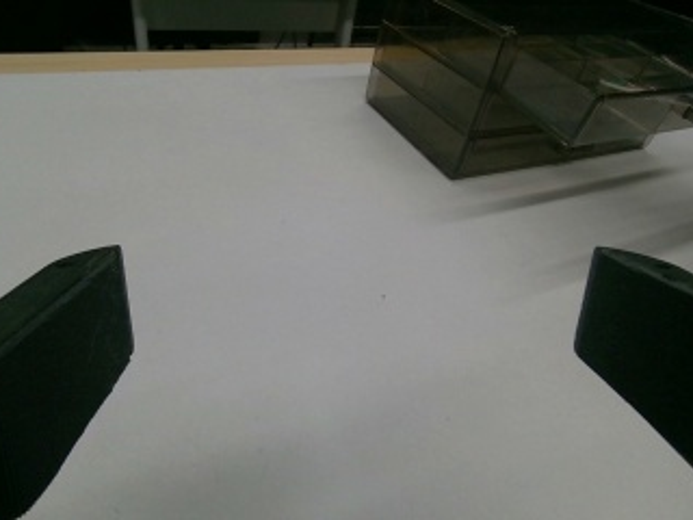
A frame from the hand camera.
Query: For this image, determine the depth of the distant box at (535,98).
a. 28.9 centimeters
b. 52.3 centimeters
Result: a.
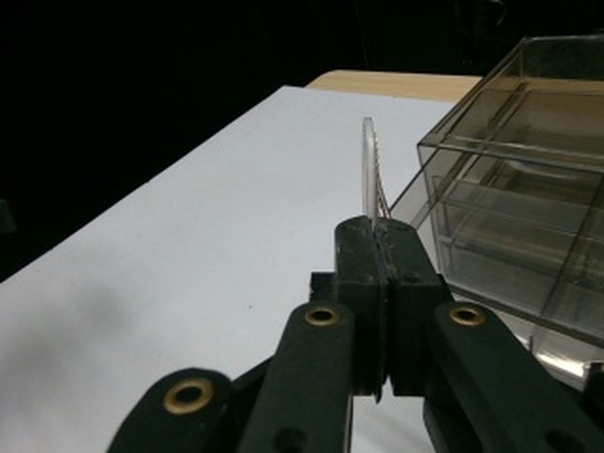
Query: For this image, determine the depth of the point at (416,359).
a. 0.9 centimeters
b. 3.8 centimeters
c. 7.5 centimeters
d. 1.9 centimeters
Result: c.
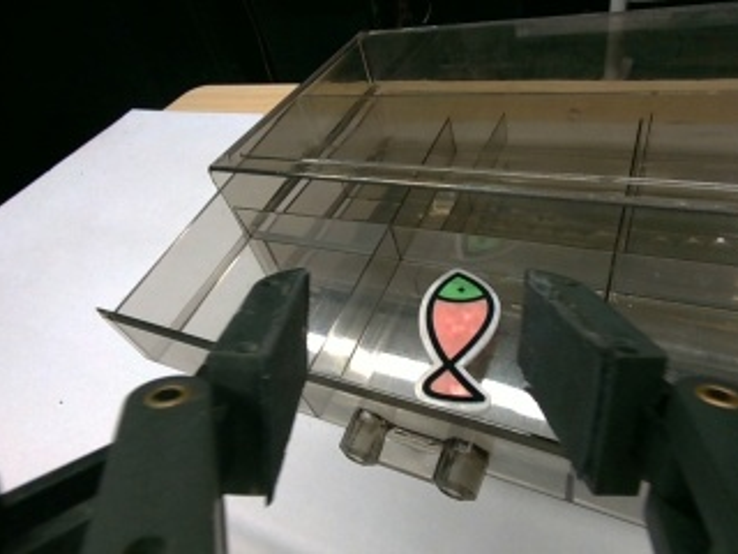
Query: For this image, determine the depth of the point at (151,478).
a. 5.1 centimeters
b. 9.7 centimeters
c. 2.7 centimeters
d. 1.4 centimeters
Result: a.
